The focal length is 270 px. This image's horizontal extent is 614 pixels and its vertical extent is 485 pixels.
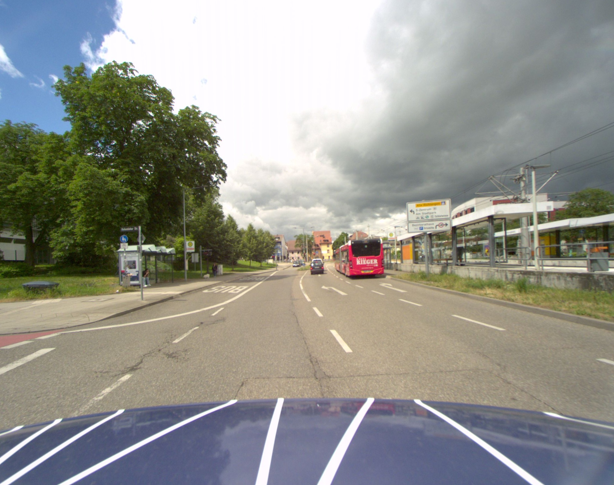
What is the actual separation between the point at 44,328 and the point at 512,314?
42.6ft

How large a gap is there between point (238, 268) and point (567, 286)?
144 ft

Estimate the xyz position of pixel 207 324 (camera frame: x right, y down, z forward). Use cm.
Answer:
(-302, 245, 754)

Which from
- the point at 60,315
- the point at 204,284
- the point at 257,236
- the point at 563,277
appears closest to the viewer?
the point at 60,315

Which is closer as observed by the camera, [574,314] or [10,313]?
[574,314]

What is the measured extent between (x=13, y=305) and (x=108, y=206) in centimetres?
923

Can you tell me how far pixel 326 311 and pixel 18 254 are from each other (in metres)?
46.4

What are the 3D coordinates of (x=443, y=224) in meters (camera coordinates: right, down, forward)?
(8.01, -0.99, 17.00)

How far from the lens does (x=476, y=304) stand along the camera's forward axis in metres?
9.26

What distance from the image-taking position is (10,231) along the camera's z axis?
32.0 meters

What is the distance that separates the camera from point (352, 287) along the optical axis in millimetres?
17005

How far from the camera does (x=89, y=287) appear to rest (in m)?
14.1

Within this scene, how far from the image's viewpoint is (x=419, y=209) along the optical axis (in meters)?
17.4

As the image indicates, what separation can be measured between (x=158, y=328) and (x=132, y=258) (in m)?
10.8

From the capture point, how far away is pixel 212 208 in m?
33.5

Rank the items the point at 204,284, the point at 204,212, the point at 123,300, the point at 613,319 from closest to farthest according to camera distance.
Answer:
the point at 613,319 < the point at 123,300 < the point at 204,284 < the point at 204,212

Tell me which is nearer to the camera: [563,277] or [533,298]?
[533,298]

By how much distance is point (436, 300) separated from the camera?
1072 cm

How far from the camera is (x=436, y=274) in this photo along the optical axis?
19356mm

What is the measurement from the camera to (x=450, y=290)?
1192cm

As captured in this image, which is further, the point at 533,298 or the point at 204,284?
the point at 204,284

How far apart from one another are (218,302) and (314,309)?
4828mm

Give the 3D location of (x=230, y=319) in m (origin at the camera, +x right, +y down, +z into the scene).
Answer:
(-2.46, 2.44, 8.00)
